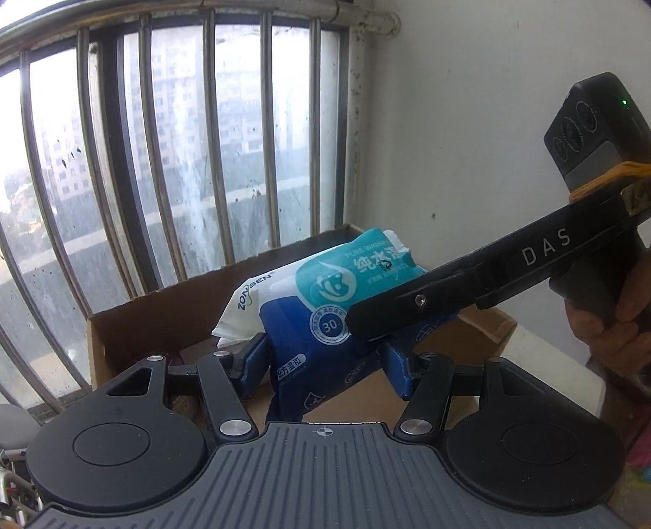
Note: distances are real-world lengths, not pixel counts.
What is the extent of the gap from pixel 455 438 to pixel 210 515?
0.05 m

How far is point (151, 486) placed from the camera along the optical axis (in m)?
0.04

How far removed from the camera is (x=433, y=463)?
0.161ft

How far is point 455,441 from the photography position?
5.3cm

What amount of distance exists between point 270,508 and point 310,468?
12 mm

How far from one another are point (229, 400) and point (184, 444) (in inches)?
0.81

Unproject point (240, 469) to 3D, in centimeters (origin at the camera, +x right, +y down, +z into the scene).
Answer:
(-1.5, 3.9, 4.9)

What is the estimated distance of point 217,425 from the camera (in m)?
0.06

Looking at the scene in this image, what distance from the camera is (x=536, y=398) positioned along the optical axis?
0.196 ft

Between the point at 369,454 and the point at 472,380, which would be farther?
the point at 472,380

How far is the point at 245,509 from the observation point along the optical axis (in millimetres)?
39

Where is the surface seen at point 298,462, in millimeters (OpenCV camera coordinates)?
(-3, 38, 52)

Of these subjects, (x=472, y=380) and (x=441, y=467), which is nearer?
(x=441, y=467)

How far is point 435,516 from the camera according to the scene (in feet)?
0.12

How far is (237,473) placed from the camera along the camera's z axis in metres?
0.05

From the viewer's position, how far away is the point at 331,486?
0.04 m

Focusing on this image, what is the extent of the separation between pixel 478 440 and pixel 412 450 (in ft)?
0.05

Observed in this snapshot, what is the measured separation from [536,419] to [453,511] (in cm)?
3.5

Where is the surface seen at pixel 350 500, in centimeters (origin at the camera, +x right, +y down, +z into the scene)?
(0.6, 4.0, 4.2)
